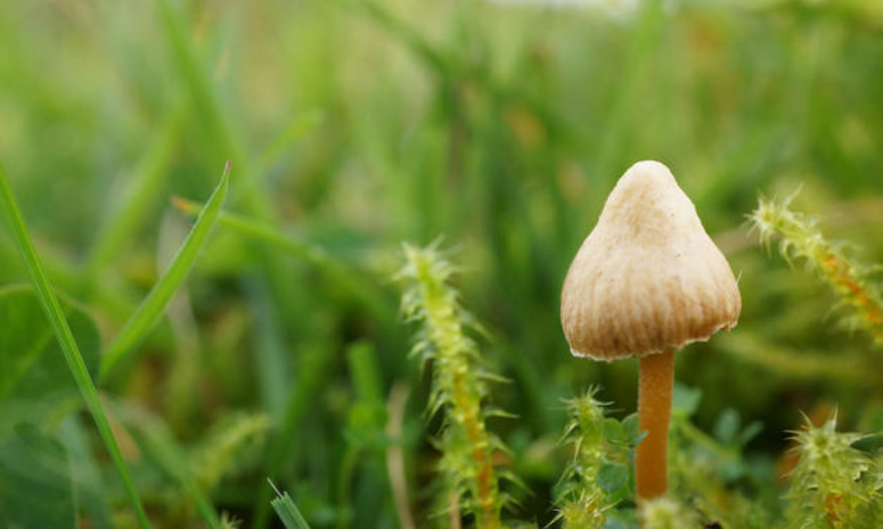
Quick one: depth of the green grass blade seen at (303, 253)? Give it in cm. Answer in a sentence.
The scene depth at the green grass blade seen at (303, 253) is 12.5 cm.
Quick one: depth of the mushroom seen at (648, 297)? Give it in cm. Answer in a sentence.
The scene depth at the mushroom seen at (648, 297) is 8.7 cm.
Quick one: depth of the tall grass blade seen at (168, 280)? Give it in cm. Answer in a sentence.
The scene depth at the tall grass blade seen at (168, 280) is 10.0 cm.
Quick one: depth of the surface at (771, 290)? Give it in cm. Answer in a sentence.
The scene depth at the surface at (771, 290) is 14.4 cm.
Quick one: depth of the mushroom stem seen at (654, 422)? Give it in cm. Answer in a sentence.
The scene depth at the mushroom stem seen at (654, 422) is 9.3 cm.
Quick one: depth of the surface at (268, 339)? Give it in cm. Answer in a sentence.
The scene depth at the surface at (268, 339) is 14.1 cm.
Need depth of the surface at (180, 422) from the camera. Give it in cm. Answer in a sentence.
The scene depth at the surface at (180, 422) is 13.8 cm.
